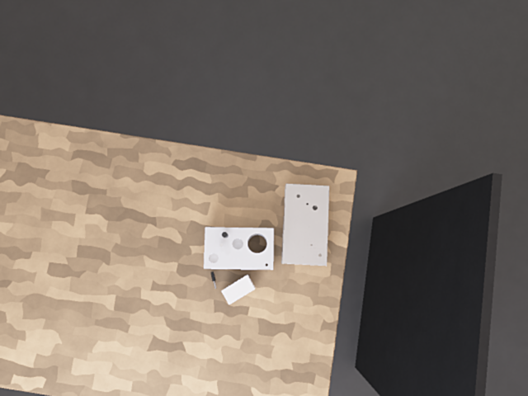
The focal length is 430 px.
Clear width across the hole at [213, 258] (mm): 21
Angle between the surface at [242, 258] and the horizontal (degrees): 0
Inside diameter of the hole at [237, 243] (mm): 25
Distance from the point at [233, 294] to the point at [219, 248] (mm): 105
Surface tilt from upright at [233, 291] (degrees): 90
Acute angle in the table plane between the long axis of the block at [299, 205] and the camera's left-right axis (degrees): 87
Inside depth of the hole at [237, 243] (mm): 9
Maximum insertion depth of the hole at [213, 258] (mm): 5
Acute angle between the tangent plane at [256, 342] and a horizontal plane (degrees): 0
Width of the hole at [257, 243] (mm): 44
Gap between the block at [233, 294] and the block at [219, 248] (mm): 14
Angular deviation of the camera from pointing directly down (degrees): 8
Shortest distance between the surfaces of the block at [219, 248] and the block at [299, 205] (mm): 21
